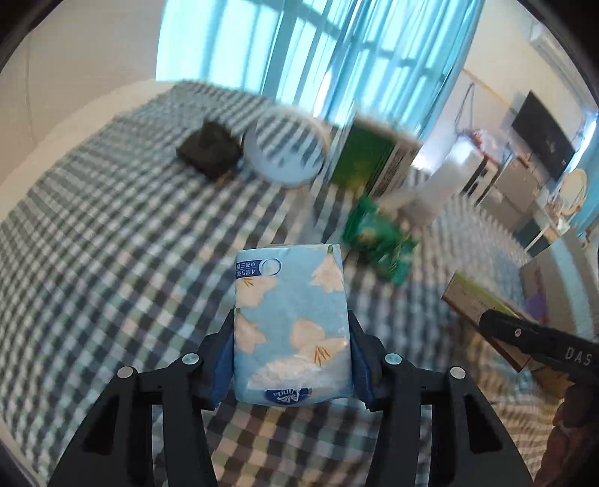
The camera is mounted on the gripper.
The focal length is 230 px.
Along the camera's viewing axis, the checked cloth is 14.6 cm out.
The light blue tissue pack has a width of 5.1 cm.
